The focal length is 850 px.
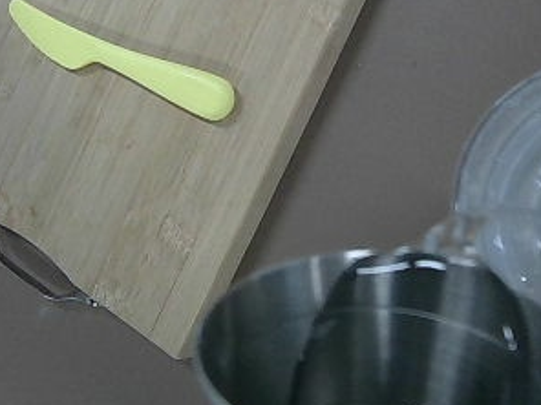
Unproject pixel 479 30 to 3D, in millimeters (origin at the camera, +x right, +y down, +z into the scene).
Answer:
(96, -80, 385)

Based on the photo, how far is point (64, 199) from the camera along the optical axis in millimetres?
474

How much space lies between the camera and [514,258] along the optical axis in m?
0.195

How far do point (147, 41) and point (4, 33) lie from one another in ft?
0.351

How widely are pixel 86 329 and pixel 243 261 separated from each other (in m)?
0.106

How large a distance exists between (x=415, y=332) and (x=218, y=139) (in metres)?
0.239

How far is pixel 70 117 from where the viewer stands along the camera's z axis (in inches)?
18.80

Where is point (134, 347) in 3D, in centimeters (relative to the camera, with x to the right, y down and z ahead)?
(-7.2, 7.7, 46.2)

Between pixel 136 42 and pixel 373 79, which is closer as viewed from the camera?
pixel 373 79

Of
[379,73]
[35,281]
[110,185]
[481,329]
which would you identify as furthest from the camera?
[35,281]

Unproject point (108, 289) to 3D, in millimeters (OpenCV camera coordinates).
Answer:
(-85, 45, 455)

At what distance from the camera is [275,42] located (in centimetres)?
41.9

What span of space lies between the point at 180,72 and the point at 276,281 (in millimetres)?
247

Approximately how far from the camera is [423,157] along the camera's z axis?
39.3cm

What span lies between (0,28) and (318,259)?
368 millimetres

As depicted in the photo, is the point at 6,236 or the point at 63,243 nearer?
the point at 63,243

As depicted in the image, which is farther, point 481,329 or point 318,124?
point 318,124

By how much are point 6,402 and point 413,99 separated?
0.292m

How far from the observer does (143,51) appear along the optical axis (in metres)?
0.457

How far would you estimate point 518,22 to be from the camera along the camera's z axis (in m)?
0.376

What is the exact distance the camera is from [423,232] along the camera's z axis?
1.282 feet

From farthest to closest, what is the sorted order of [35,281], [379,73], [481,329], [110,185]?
1. [35,281]
2. [110,185]
3. [379,73]
4. [481,329]

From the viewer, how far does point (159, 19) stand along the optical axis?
1.490 feet
